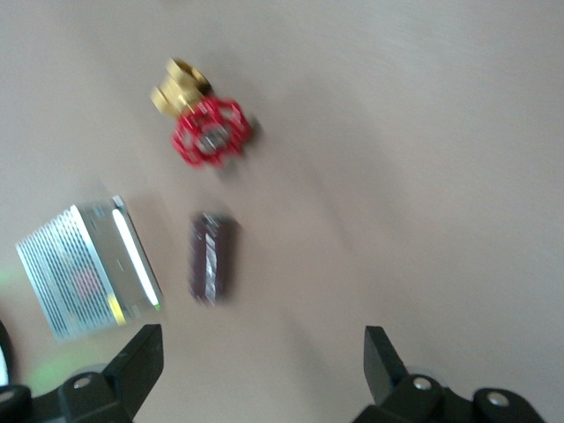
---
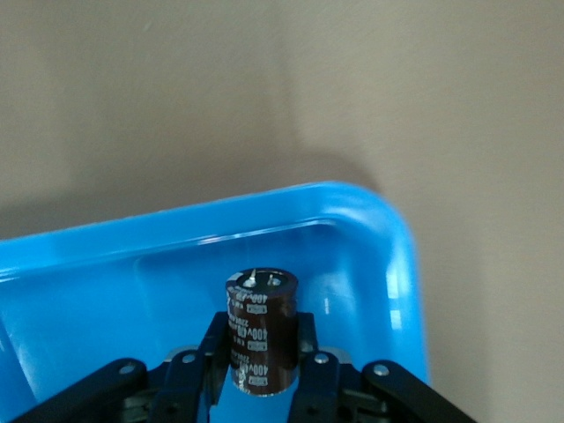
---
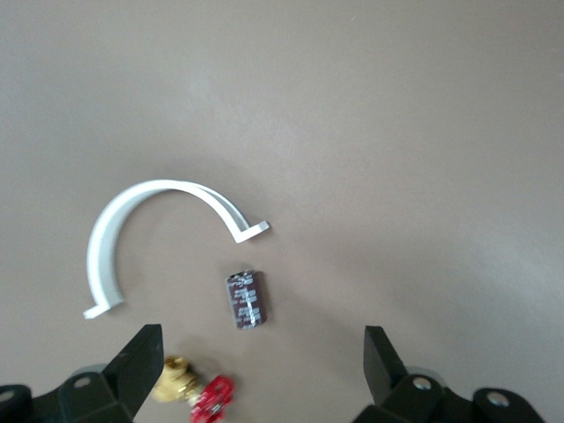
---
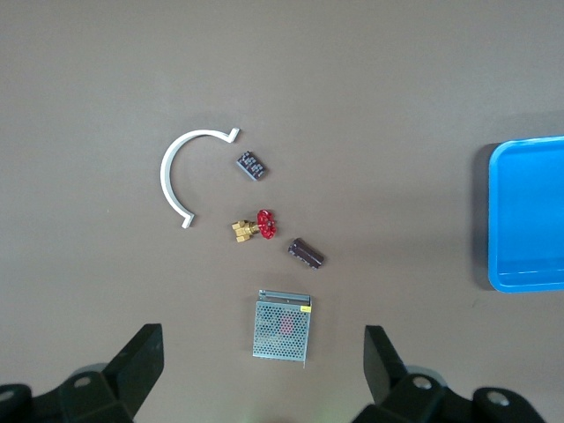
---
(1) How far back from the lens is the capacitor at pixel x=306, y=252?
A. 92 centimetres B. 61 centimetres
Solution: B.
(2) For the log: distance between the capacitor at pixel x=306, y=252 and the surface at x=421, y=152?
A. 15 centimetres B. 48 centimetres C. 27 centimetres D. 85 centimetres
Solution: C.
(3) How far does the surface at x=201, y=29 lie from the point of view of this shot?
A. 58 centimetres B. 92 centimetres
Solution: A.
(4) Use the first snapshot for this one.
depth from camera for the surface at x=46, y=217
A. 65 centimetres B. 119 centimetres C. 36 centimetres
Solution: C.
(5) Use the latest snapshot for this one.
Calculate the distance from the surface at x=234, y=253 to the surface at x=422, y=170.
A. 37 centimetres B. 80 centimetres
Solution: A.
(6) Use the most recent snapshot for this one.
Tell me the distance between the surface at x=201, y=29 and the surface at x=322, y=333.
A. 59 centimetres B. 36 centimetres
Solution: A.
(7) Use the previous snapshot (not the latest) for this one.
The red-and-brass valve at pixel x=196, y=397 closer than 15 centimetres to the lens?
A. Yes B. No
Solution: B.
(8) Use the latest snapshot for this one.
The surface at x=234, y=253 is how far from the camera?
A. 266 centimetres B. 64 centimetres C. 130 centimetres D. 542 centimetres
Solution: B.
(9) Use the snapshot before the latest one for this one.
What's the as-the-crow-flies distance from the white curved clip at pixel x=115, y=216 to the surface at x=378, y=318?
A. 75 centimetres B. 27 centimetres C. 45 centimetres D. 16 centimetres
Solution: B.
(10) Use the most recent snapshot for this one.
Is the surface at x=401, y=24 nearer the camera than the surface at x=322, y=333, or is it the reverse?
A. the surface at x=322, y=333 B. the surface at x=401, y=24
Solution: B.
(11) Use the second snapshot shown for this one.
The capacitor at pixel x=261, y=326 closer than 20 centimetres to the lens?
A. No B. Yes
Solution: B.
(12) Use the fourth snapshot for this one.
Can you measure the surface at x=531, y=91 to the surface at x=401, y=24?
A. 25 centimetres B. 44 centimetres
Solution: A.
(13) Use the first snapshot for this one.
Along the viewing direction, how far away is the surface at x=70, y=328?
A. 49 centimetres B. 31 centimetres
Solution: B.
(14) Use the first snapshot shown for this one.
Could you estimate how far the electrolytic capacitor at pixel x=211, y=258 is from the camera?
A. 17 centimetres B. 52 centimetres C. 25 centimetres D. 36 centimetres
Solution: C.
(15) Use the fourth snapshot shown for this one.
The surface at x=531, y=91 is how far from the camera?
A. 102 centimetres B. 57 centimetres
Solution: B.
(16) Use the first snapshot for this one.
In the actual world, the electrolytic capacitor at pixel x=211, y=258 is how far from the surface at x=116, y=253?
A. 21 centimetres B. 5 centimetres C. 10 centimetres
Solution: C.
